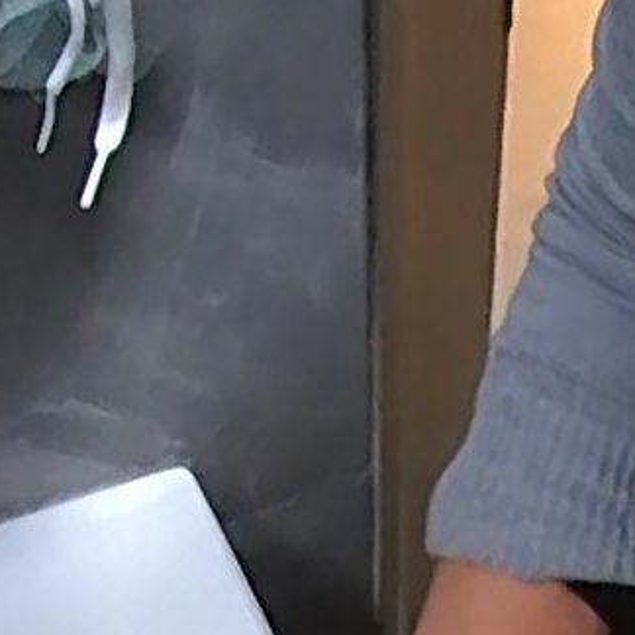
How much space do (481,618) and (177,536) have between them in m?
0.261

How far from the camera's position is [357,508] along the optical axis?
2.524 feet

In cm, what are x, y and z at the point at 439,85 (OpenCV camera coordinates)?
(5.5, -10.5, 60.5)

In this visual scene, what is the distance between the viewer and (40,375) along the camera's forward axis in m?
0.606

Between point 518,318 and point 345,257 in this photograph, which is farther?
point 345,257

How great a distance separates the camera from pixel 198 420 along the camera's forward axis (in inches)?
26.68

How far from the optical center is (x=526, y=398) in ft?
1.441

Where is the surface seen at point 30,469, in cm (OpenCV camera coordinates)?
(-13.9, 7.4, 64.0)

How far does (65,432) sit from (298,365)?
0.413 ft

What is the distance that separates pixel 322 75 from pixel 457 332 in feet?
0.593

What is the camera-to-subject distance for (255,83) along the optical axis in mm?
563

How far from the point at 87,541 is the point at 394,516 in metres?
0.203

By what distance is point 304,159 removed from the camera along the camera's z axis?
0.599 meters

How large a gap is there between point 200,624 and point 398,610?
225 millimetres

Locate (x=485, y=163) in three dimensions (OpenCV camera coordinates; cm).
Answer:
(7.9, -7.4, 64.1)

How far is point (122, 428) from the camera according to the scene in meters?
0.652

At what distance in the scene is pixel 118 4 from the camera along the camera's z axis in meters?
0.373

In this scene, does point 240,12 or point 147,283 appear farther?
point 147,283

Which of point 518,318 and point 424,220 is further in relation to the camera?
point 424,220

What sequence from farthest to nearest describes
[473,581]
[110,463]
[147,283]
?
[110,463] > [147,283] > [473,581]

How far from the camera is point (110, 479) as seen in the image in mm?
668

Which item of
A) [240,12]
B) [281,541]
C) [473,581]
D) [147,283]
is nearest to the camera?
[473,581]

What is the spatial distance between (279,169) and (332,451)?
201 mm
